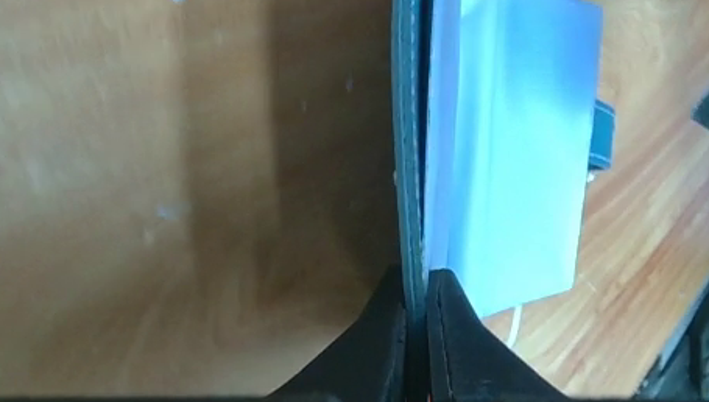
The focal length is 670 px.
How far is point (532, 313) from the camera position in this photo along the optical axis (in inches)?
9.52

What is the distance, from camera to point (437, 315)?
0.112 metres

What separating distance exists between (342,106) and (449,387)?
0.088m

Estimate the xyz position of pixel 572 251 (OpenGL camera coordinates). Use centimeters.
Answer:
(7.2, -1.7, -21.5)

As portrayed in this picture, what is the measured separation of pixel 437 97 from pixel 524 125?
64mm

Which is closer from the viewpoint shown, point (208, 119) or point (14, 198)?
point (14, 198)

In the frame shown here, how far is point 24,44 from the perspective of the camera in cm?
10.7

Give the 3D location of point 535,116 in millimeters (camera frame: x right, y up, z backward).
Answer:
(52, 24, -188)

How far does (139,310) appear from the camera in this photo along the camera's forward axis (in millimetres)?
126

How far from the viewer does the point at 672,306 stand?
0.374 meters

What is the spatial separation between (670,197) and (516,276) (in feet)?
0.661

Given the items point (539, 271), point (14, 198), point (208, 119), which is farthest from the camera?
point (539, 271)

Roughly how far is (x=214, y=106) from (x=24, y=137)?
0.035 m

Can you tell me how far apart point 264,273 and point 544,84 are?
97mm

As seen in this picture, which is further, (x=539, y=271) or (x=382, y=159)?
(x=539, y=271)

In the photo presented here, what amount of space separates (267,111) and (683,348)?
0.365m

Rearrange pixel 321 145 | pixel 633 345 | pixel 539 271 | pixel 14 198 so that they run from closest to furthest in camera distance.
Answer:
pixel 14 198
pixel 321 145
pixel 539 271
pixel 633 345

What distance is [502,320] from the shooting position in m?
0.226

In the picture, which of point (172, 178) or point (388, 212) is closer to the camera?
point (172, 178)

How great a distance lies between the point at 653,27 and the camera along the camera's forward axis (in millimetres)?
301

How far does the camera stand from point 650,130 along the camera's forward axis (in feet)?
1.026

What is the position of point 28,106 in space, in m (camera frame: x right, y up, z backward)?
(-0.049, 0.014, -0.108)

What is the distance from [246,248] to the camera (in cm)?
14.2
